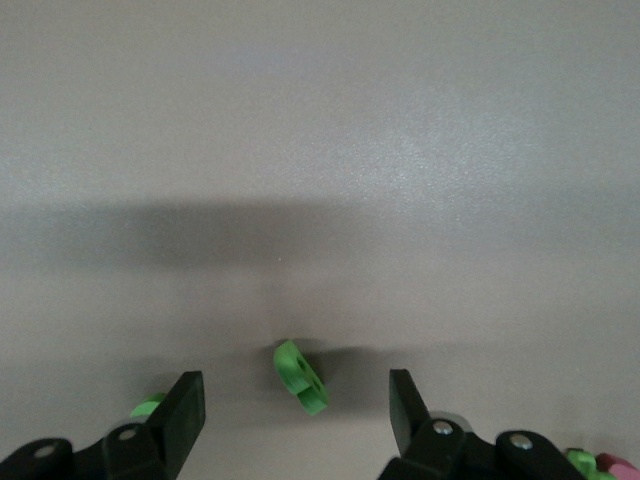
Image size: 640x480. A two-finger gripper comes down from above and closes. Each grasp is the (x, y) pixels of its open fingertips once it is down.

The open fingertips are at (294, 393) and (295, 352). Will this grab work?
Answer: No

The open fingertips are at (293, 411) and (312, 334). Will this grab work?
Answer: Yes

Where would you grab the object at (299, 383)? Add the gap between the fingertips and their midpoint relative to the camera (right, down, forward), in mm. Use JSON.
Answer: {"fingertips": [[273, 393], [328, 353]], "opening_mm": 32, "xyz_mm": [-10, 60, 176]}

